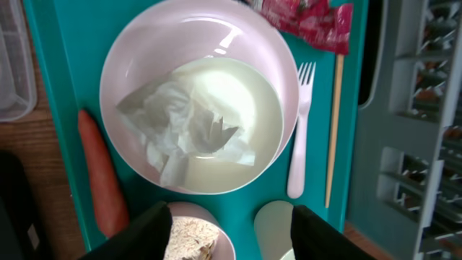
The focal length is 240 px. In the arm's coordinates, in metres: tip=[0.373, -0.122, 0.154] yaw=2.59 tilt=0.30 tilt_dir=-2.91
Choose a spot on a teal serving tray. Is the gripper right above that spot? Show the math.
Teal serving tray: at (76, 26)
Where the gripper would land: (207, 150)
Error right in the picture ≈ -0.103 m
Error up in the picture ≈ 0.093 m
Picture right, in the arm's axes = (cos(yaw), sin(yaw)) = (cos(2.59), sin(2.59)) = (-0.852, 0.524)
Picture up, in the arm's axes = (-sin(yaw), cos(yaw)) = (-0.524, -0.852)
Move = error right × picture right + error up × picture up = -0.103 × (-0.852, 0.524) + 0.093 × (-0.524, -0.852) = (0.039, -0.133) m
Goal = tip + move = (0.373, -0.122) + (0.039, -0.133) = (0.412, -0.255) m
Length of the move = √(0.039² + (-0.133)²) = 0.139 m
Lined up (within 0.02 m)? 0.139 ≥ 0.02, so no
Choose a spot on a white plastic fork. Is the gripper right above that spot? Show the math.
White plastic fork: at (296, 183)
Where the gripper would land: (207, 150)
Error right in the picture ≈ 0.113 m
Error up in the picture ≈ -0.071 m
Picture right, in the arm's axes = (cos(yaw), sin(yaw)) = (cos(2.59), sin(2.59)) = (-0.852, 0.524)
Picture up, in the arm's axes = (-sin(yaw), cos(yaw)) = (-0.524, -0.852)
Move = error right × picture right + error up × picture up = 0.113 × (-0.852, 0.524) + (-0.071) × (-0.524, -0.852) = (-0.059, 0.120) m
Goal = tip + move = (0.373, -0.122) + (-0.059, 0.120) = (0.314, -0.002) m
Length of the move = √((-0.059)² + 0.120²) = 0.134 m
Lined up (within 0.02 m)? 0.134 ≥ 0.02, so no
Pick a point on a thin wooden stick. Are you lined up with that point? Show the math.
Thin wooden stick: at (339, 66)
Where the gripper would land: (207, 150)
Error right in the picture ≈ 0.153 m
Error up in the picture ≈ 0.065 m
Picture right, in the arm's axes = (cos(yaw), sin(yaw)) = (cos(2.59), sin(2.59)) = (-0.852, 0.524)
Picture up, in the arm's axes = (-sin(yaw), cos(yaw)) = (-0.524, -0.852)
Move = error right × picture right + error up × picture up = 0.153 × (-0.852, 0.524) + 0.065 × (-0.524, -0.852) = (-0.164, 0.025) m
Goal = tip + move = (0.373, -0.122) + (-0.164, 0.025) = (0.209, -0.097) m
Length of the move = √((-0.164)² + 0.025²) = 0.166 m
Lined up (within 0.02 m)? 0.166 ≥ 0.02, so no
